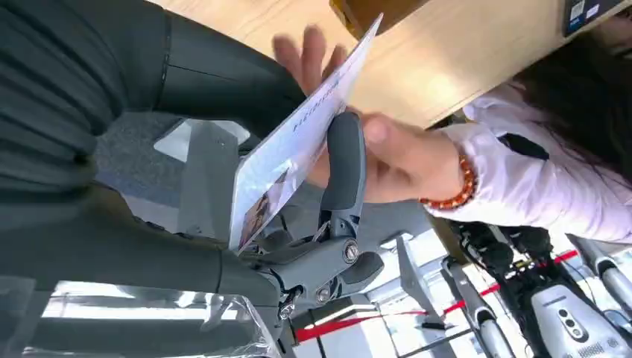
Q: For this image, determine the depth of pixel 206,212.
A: Its depth is about 110.2 cm.
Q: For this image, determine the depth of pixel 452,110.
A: Its depth is about 56.9 cm.
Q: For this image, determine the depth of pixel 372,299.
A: Its depth is about 531.0 cm.
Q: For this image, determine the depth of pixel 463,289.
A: Its depth is about 160.4 cm.
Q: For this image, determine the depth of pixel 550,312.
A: Its depth is about 136.7 cm.
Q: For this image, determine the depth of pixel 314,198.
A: Its depth is about 228.1 cm.
